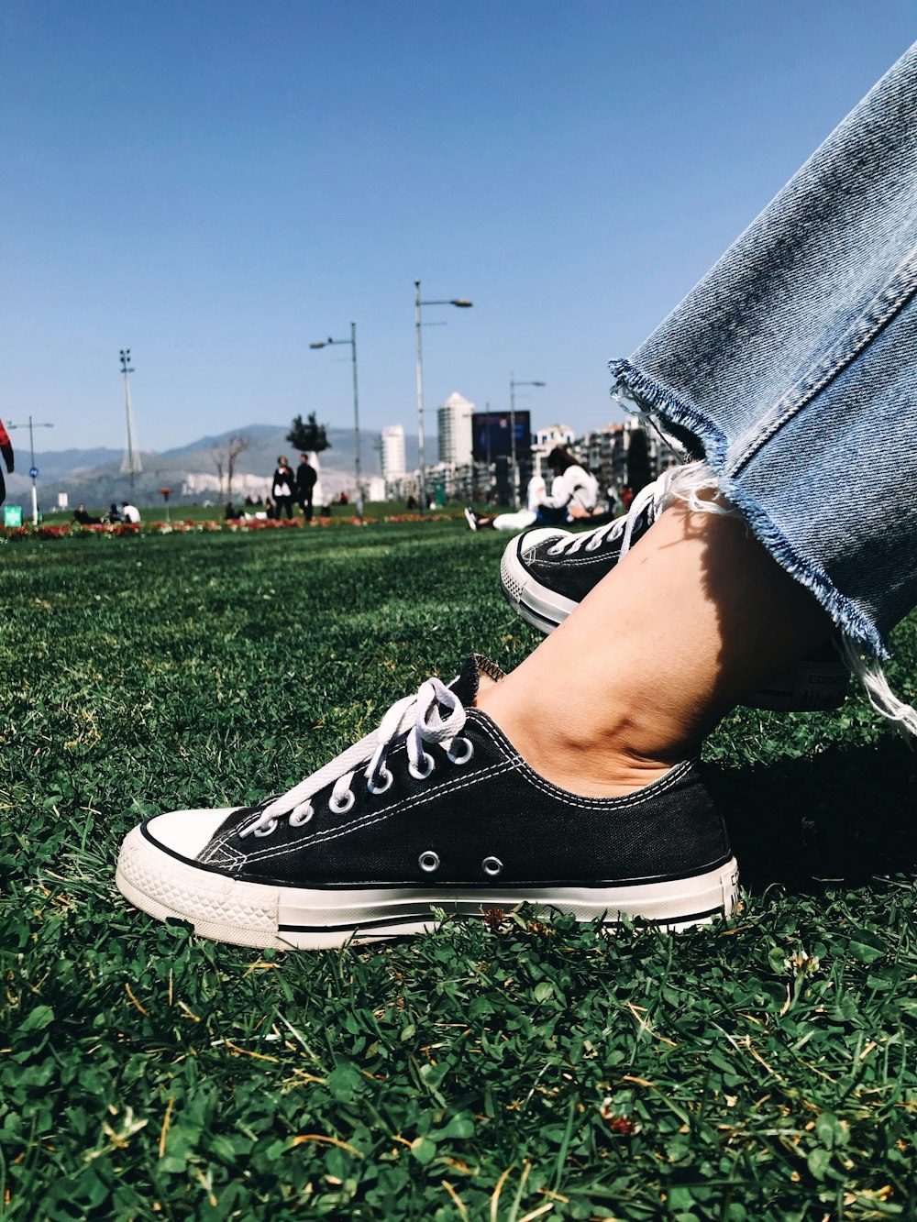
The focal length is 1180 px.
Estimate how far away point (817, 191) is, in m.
0.465
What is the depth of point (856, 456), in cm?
43.4
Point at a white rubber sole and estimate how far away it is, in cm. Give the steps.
Location: (389, 906)
Edges: (125, 896), (732, 906)
Size in pixels = √((732 − 125)² + (906 − 896)²) = 607 px
True size ≈ 26.4 cm
Distance from the camera = focal length × true size / size in pixels = 1180 × 26.4 / 607 = 51.3 cm
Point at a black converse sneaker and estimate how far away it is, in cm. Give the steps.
Location: (429, 841)
Edges: (121, 855), (723, 826)
Size in pixels = √((723 − 121)² + (855 − 826)²) = 603 px
True size ≈ 26.3 cm
Distance from the camera = focal length × true size / size in pixels = 1180 × 26.3 / 603 = 51.5 cm
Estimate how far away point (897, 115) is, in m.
0.448
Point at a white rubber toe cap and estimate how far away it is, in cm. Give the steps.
Location: (187, 829)
Edges: (152, 837), (240, 808)
Size in pixels = √((240 − 152)² + (837 − 808)²) = 93 px
True size ≈ 4.3 cm
Distance from the camera = focal length × true size / size in pixels = 1180 × 4.3 / 93 = 54.6 cm
